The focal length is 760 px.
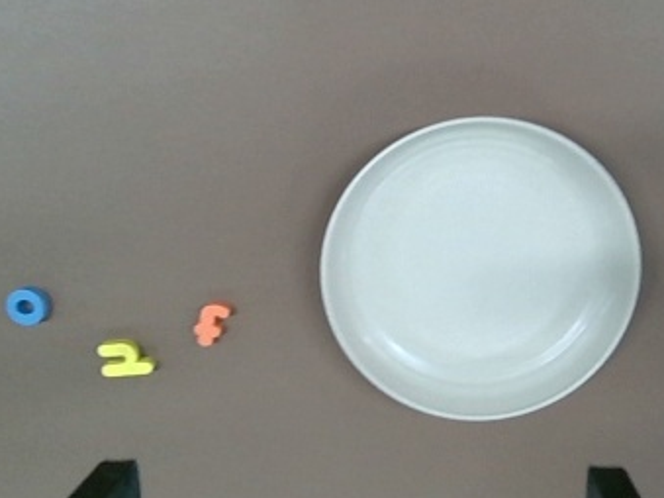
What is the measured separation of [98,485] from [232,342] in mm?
380

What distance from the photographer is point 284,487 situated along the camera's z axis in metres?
0.55

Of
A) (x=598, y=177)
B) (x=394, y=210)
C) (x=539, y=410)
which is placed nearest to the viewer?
(x=598, y=177)

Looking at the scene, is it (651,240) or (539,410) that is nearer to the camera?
(651,240)

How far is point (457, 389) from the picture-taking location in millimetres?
502

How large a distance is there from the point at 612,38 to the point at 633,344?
201mm

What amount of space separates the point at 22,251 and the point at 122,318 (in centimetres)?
7.7

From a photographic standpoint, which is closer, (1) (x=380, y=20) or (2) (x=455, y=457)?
(1) (x=380, y=20)

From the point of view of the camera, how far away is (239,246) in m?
0.50

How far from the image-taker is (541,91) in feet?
1.48

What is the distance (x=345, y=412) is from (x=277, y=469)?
2.59 inches

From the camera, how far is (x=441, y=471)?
1.751 ft

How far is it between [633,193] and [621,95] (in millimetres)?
63

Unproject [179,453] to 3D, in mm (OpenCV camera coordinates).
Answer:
(-105, 142, 551)

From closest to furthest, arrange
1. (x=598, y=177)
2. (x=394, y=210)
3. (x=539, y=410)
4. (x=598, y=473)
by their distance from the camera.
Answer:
(x=598, y=473)
(x=598, y=177)
(x=394, y=210)
(x=539, y=410)

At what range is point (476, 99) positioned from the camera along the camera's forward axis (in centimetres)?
45.7

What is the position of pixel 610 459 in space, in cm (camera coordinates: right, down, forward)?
(19.3, 14.7, 51.6)

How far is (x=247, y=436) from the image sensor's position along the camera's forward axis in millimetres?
542

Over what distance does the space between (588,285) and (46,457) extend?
1.290 feet

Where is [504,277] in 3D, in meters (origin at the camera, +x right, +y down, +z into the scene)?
(0.112, 0.018, 0.485)

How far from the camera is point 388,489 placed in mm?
542

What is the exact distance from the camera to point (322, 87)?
0.47m

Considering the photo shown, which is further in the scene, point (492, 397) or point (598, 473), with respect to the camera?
point (492, 397)
